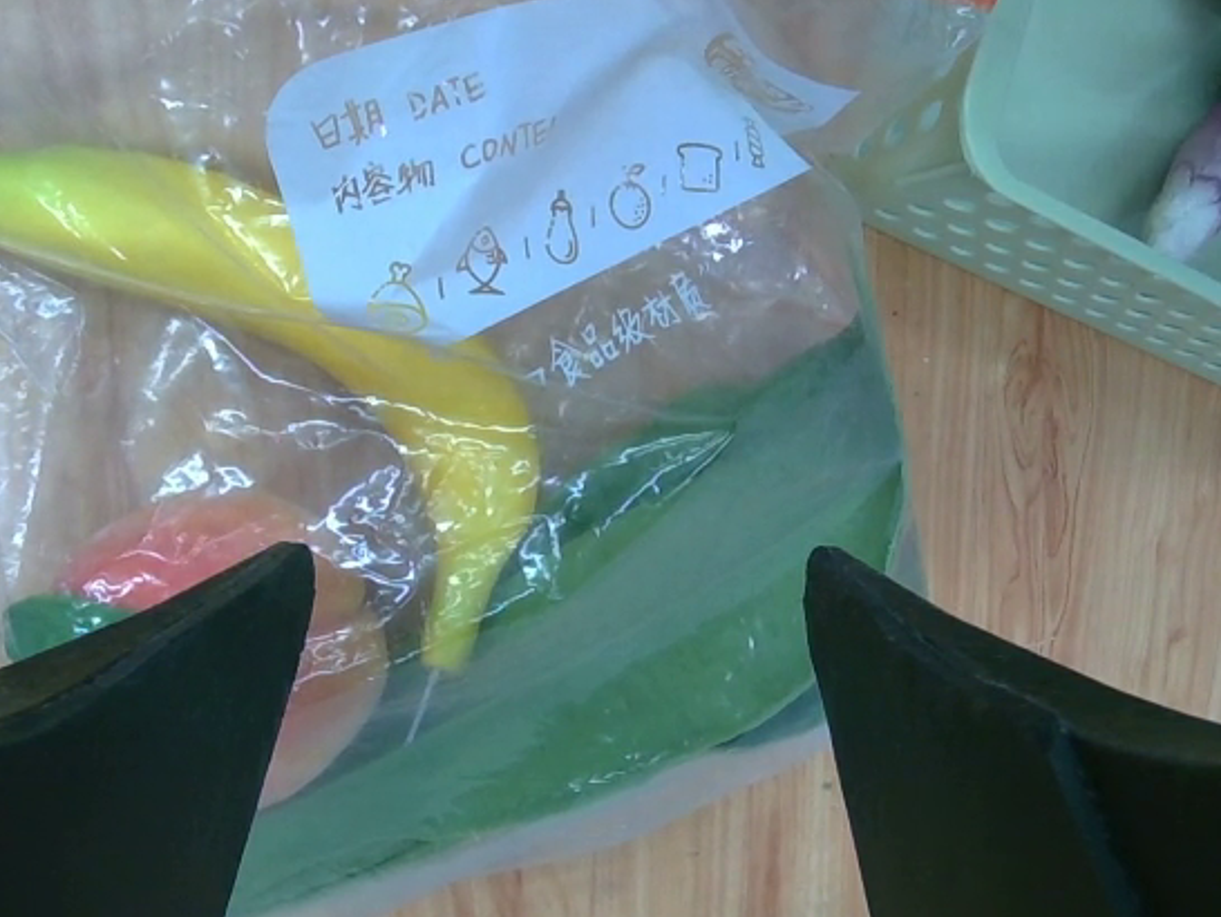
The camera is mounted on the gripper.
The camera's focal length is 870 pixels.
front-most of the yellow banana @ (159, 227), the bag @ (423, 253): The bag.
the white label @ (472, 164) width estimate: 4.8 cm.
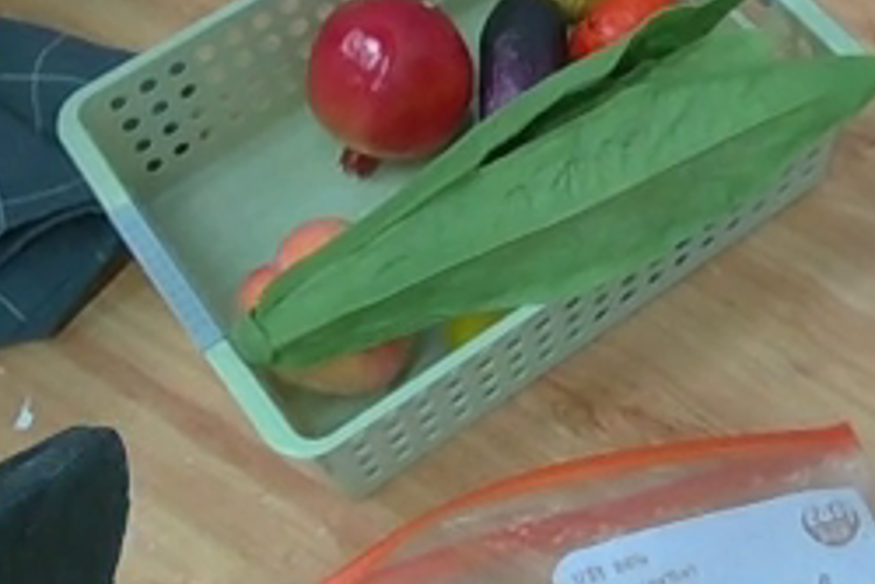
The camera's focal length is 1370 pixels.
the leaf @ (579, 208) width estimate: 6.1 cm.
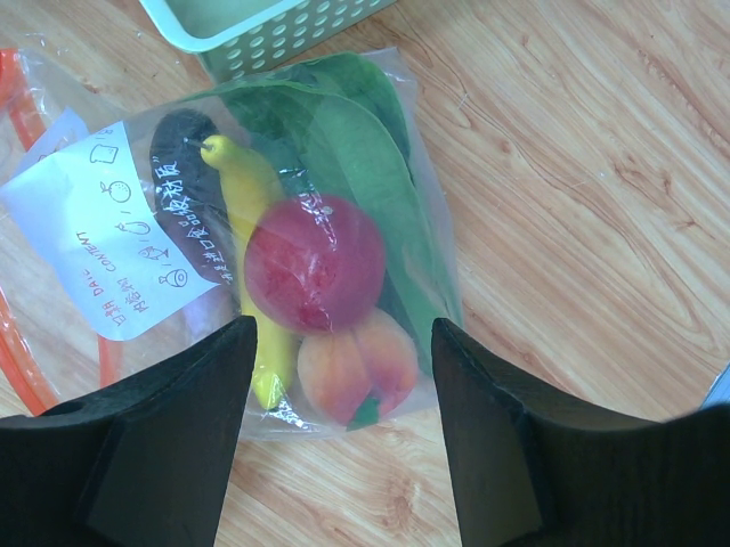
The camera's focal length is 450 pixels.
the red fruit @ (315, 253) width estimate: 7.1 cm.
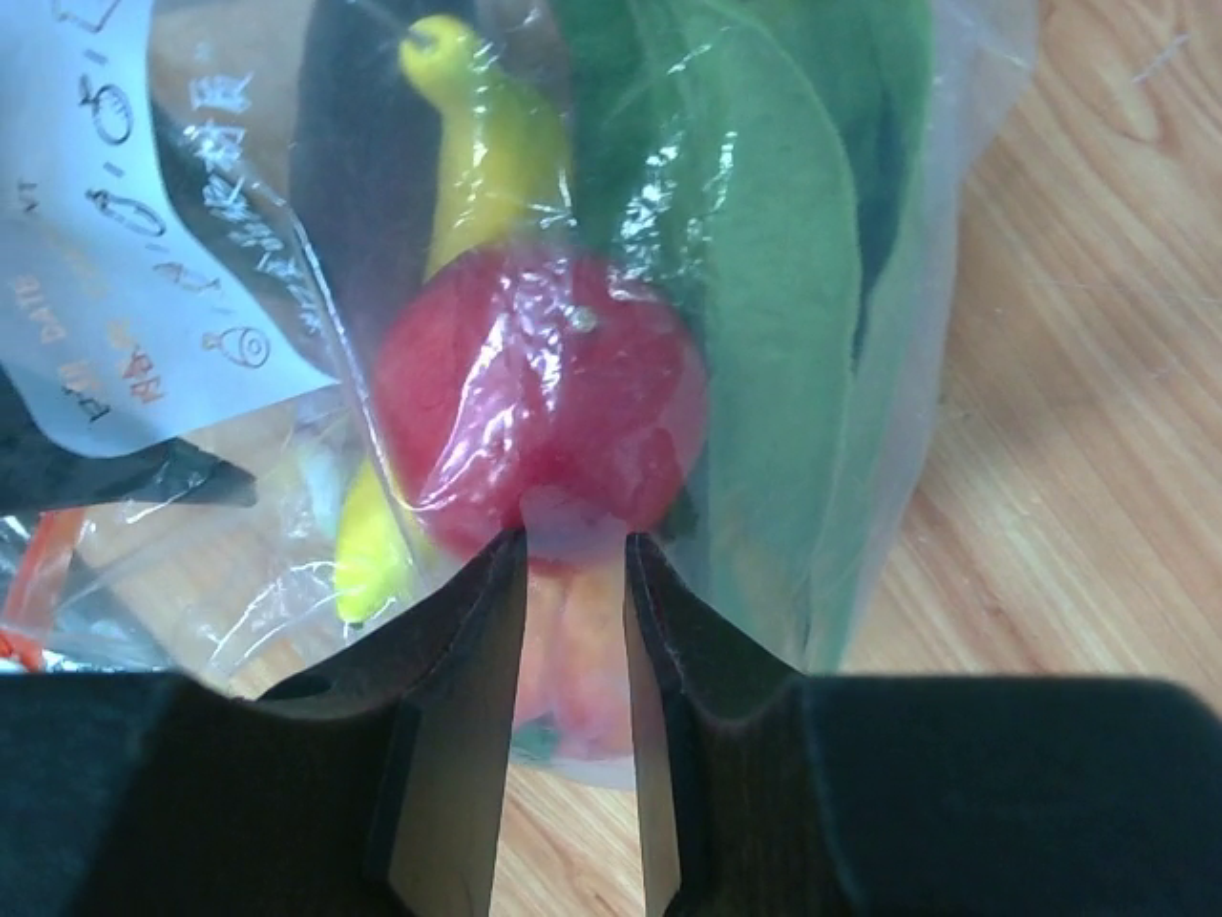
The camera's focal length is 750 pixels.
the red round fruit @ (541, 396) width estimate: 6.6 cm.
